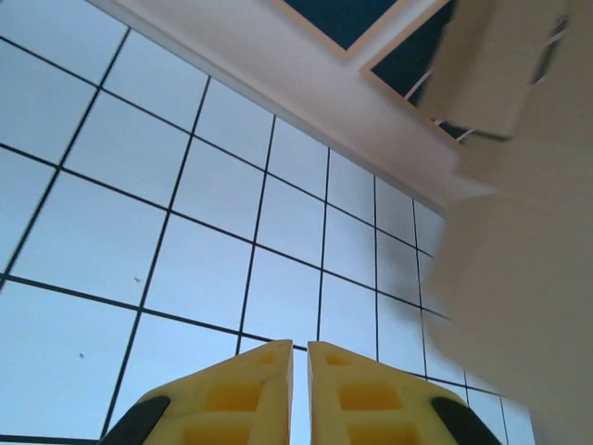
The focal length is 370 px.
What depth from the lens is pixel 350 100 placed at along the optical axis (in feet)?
1.720

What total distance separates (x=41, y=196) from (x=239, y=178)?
198 mm

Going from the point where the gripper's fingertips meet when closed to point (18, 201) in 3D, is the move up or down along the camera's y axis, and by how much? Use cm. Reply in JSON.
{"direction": "up", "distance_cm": 5.2}

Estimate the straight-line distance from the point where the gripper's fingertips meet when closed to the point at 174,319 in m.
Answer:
0.265

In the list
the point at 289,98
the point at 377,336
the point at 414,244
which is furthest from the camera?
the point at 414,244

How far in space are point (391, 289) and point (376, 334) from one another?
78mm

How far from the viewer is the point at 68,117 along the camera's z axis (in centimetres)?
33.4

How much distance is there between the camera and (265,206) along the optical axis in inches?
17.36

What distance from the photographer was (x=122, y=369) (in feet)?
0.956

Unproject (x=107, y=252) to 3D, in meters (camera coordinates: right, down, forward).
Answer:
(-0.162, 0.024, 0.315)

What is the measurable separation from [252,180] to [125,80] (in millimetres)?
172

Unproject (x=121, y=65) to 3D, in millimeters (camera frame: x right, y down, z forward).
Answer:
(-184, -170, 387)

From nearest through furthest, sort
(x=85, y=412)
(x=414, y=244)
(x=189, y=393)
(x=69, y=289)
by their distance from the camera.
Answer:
(x=189, y=393), (x=85, y=412), (x=69, y=289), (x=414, y=244)

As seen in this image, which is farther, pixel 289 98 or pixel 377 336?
pixel 289 98

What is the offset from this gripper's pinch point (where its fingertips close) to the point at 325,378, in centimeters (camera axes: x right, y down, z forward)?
(0.5, -0.4, -2.3)

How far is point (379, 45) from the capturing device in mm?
449

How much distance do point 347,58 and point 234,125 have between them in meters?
0.169

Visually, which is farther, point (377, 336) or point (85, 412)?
point (377, 336)

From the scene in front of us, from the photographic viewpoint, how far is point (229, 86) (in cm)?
47.3

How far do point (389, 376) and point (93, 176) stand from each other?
0.335 m

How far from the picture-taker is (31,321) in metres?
0.267

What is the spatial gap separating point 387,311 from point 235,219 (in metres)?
0.253

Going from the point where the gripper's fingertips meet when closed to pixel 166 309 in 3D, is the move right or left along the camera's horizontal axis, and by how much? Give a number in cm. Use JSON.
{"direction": "left", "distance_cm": 11.7}

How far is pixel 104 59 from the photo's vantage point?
0.377 m

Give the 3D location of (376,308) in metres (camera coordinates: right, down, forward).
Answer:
(0.111, 0.114, 0.499)

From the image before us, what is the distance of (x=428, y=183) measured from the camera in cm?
67.2

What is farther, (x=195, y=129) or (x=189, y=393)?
(x=195, y=129)
